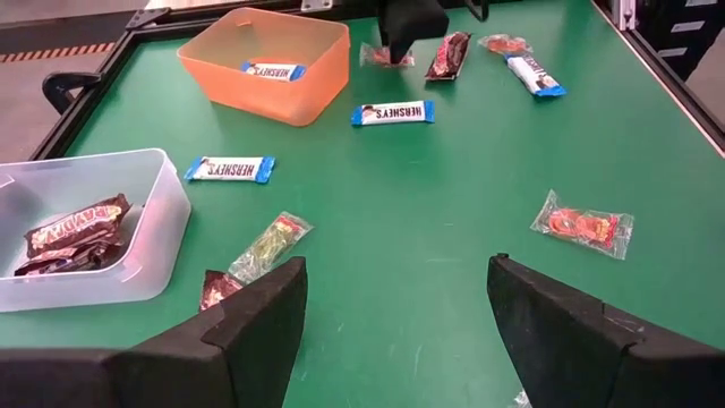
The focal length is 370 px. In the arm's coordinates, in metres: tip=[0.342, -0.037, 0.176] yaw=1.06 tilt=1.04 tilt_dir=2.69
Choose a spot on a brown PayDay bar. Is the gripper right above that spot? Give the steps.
Brown PayDay bar: at (92, 222)
Spot straight below the gripper: (404, 403)
Error right in the image ≈ -0.282 m
Error up in the image ≈ 0.149 m
Image right, in the arm's axes = (cos(yaw), sin(yaw)) = (cos(1.06), sin(1.06)) = (0.489, 0.872)
Image up, in the arm's axes = (-sin(yaw), cos(yaw)) = (-0.872, 0.489)
Move = error right × image right + error up × image up = -0.282 × (0.489, 0.872) + 0.149 × (-0.872, 0.489) = (-0.268, -0.173) m
Target = tip + move = (0.342, -0.037) + (-0.268, -0.173) = (0.074, -0.210) m
Distance to move = √((-0.268)² + (-0.173)²) = 0.319 m
Lined up (within 0.02 m)? 0.319 ≥ 0.02, so no
